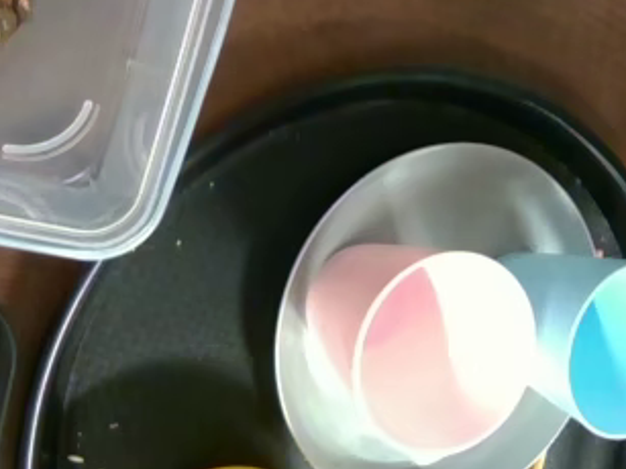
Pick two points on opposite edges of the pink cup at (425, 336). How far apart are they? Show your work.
Real size: about 7.7 cm
Edge pixels: (346, 386), (516, 280)
Size in pixels = sqrt((516 - 346)^2 + (386 - 280)^2) = 200 px
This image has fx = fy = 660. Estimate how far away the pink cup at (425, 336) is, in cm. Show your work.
Distance from the camera = focal length * real size / size in pixels = 660 * 7.7 / 200 = 25.4 cm
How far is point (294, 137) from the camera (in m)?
0.308
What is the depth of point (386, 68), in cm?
31.2
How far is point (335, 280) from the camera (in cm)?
29.0
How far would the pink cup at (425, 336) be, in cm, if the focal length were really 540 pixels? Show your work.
Distance from the camera = focal length * real size / size in pixels = 540 * 7.7 / 200 = 20.8 cm
